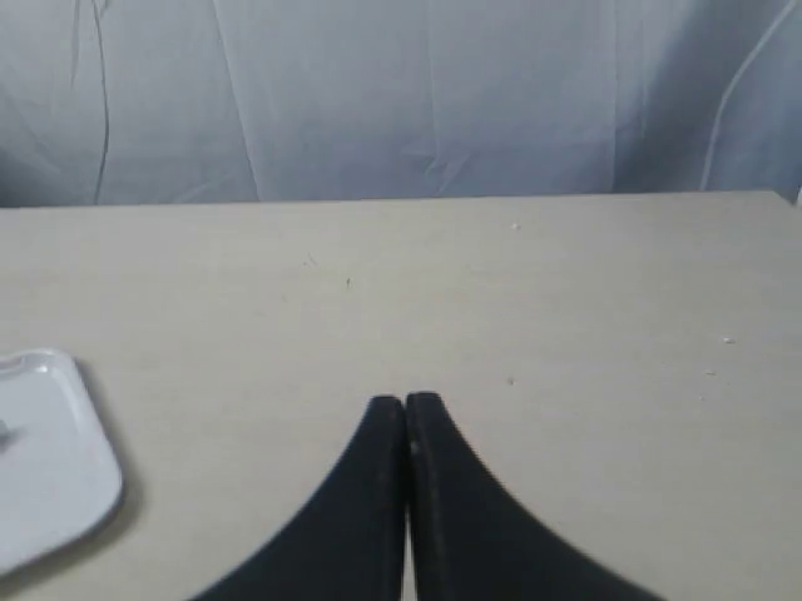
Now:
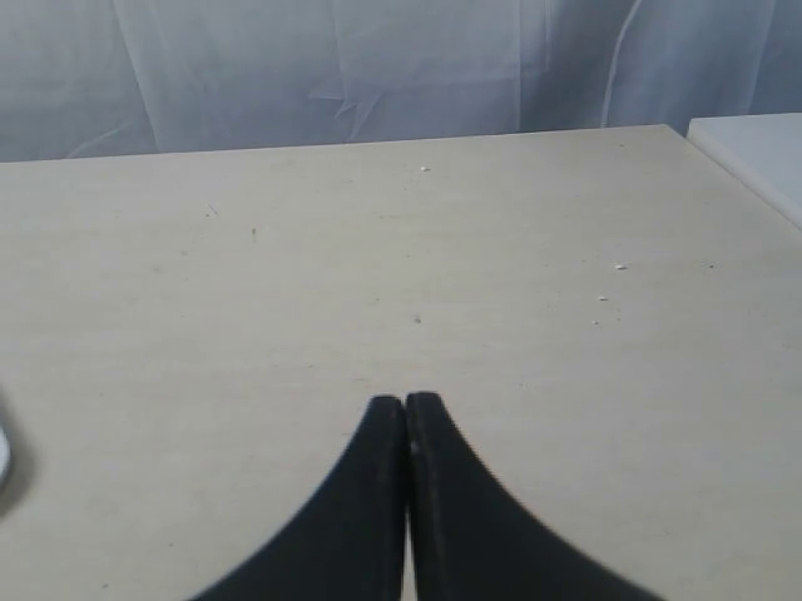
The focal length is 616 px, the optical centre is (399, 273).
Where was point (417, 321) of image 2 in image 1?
[510, 382]
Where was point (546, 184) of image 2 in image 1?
[644, 248]
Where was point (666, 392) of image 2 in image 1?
[783, 480]
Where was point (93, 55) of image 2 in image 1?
[207, 111]
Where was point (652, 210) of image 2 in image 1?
[761, 281]
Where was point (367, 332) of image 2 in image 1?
[458, 390]
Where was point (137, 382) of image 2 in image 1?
[234, 423]
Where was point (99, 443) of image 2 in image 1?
[197, 482]
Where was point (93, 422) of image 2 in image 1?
[192, 460]
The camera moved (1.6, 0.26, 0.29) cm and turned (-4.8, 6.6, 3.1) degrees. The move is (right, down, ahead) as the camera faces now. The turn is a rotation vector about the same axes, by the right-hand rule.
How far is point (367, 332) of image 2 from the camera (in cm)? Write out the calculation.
In image 1: (458, 390)
Lens distortion: small
With the camera's turn undone = (458, 390) rotated by (4.8, -6.6, -3.1) degrees = (391, 335)
Shift in x = 391 − 367 = 24 px
Pixels from centre = 391 − 399 = -8 px
Depth = (focal length × move right − pixels from centre × move ahead) / shift = (616 × 1.6 − (-8) × 0.29) / 24 = (985.6 − (-2.32)) / 24 = 987.92 / 24 = 41.2 cm
